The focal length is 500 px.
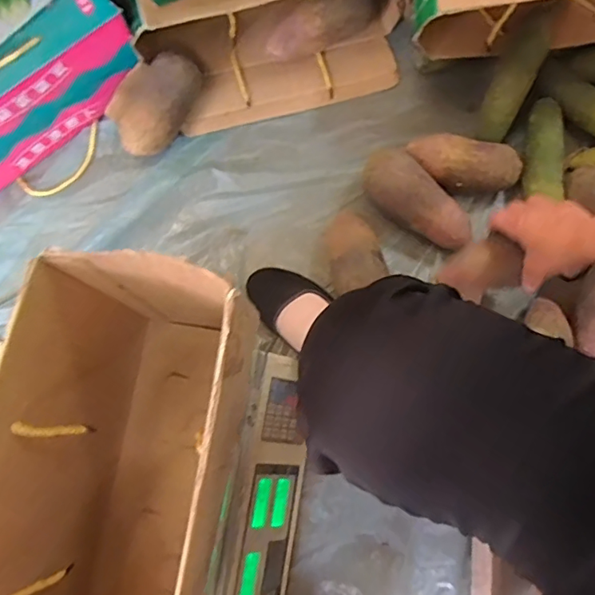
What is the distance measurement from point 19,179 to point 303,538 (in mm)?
654

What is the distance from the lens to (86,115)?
0.737 meters

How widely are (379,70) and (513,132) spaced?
8.80 inches

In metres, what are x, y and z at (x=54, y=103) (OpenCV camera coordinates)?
(-0.324, -0.259, 0.668)

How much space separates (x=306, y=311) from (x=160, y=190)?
28.4 centimetres

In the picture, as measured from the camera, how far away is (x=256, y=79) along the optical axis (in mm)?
759

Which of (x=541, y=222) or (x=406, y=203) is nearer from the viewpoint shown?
(x=541, y=222)

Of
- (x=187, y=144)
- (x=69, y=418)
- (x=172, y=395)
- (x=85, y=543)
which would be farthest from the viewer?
(x=187, y=144)

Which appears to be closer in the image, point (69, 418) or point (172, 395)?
point (69, 418)

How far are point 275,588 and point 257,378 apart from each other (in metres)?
0.263

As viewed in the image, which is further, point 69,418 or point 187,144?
point 187,144

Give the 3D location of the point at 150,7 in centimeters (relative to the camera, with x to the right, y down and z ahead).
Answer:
(-19.0, -37.5, 64.7)

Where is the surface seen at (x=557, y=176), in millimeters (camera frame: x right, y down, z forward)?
(356, -165, 681)

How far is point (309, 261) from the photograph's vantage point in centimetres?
72.6

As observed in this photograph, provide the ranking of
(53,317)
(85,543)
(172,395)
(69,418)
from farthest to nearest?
(172,395)
(85,543)
(69,418)
(53,317)

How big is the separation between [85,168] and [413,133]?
0.493 m

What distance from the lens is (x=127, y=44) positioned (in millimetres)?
678

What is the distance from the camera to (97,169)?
0.741m

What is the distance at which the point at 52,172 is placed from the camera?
2.452ft

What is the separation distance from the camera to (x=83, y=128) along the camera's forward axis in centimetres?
74.7

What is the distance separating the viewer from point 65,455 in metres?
0.460

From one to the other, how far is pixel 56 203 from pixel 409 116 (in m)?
0.541

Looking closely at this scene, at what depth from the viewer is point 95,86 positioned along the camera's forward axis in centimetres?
69.0
